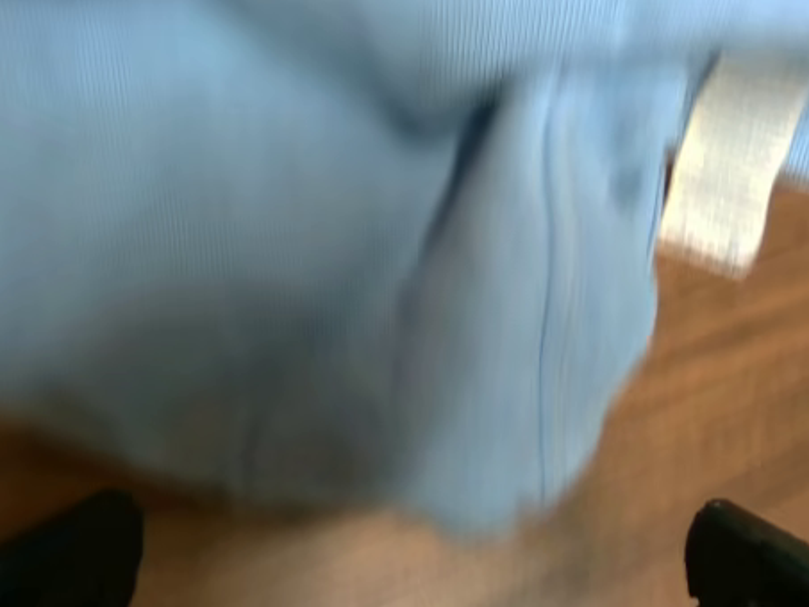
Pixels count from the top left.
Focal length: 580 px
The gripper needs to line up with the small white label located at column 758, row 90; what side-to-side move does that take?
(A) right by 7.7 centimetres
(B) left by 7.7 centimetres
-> A
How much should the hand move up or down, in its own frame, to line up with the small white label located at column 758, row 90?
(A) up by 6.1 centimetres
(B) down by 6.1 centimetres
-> A
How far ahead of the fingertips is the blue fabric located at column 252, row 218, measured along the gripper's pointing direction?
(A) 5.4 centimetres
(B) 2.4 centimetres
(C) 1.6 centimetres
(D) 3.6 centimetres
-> D
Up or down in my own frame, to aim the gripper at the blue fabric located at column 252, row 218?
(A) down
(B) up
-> B
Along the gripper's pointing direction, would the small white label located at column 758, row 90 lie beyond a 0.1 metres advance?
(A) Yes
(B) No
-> B
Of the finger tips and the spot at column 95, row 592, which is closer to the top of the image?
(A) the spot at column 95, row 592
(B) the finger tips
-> B
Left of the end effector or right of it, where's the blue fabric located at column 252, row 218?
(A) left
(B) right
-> A
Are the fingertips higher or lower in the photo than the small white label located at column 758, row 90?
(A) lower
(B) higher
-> A
